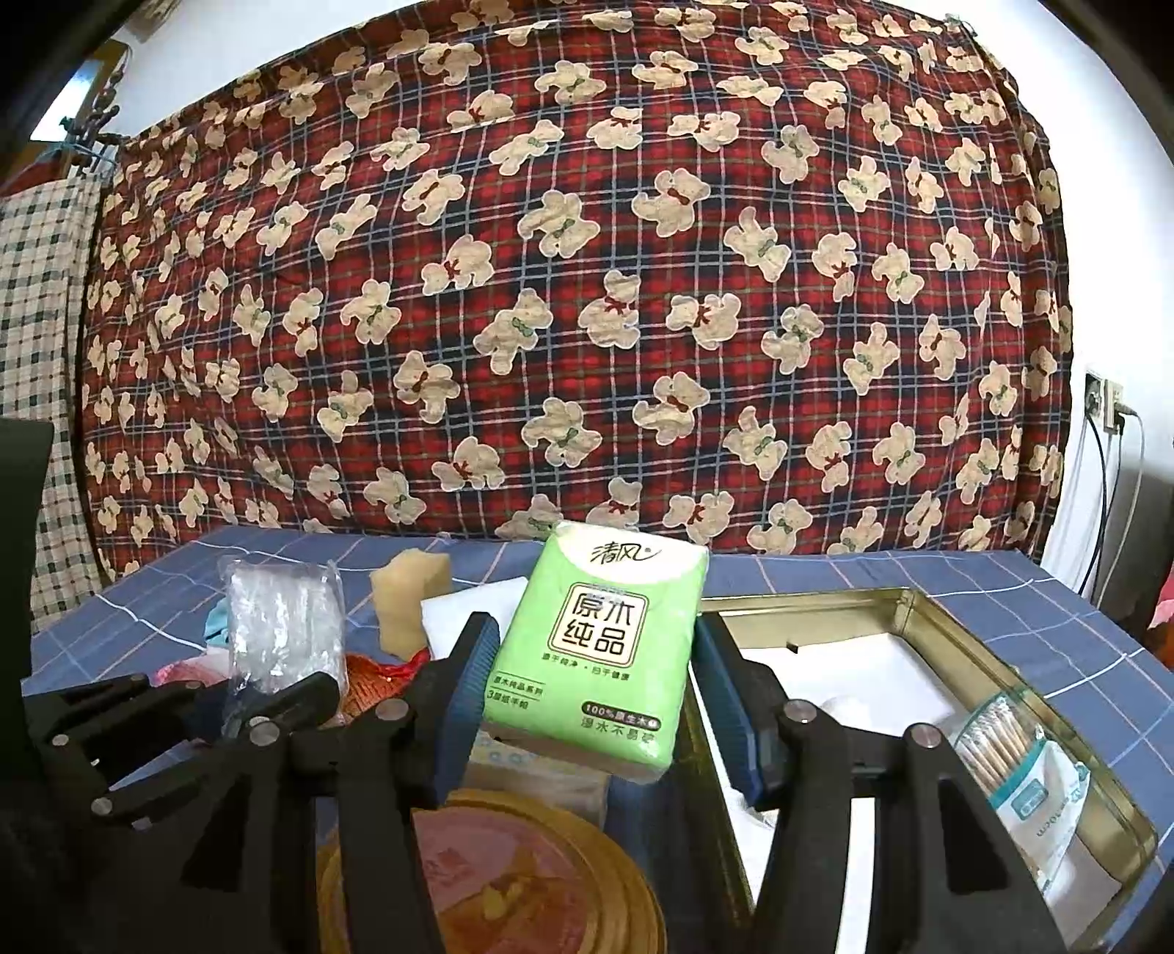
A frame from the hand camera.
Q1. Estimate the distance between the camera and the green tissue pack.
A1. 4.0 inches

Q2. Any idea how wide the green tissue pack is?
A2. 1.8 inches

